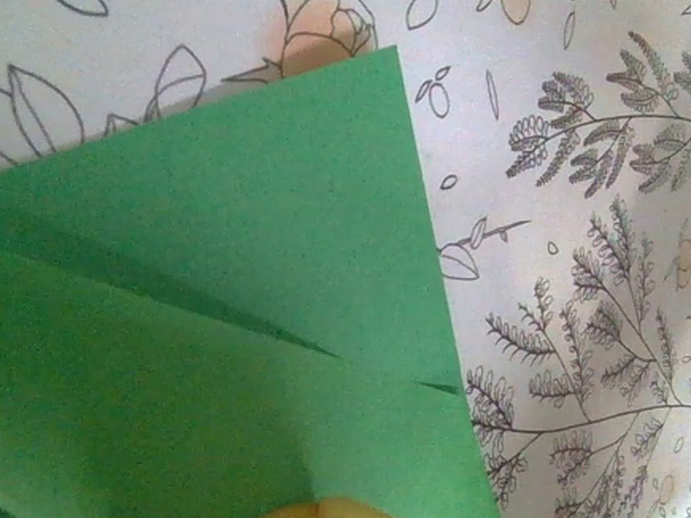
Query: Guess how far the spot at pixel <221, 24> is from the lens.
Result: 3.1 inches
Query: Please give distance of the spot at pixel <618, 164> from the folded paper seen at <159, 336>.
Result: 4.6 inches
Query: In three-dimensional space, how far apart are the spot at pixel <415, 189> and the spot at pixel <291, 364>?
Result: 1.4 inches
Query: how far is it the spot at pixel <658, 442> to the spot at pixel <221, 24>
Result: 6.5 inches
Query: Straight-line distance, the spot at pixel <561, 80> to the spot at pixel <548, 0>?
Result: 0.6 inches
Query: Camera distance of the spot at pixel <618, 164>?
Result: 5.8 inches
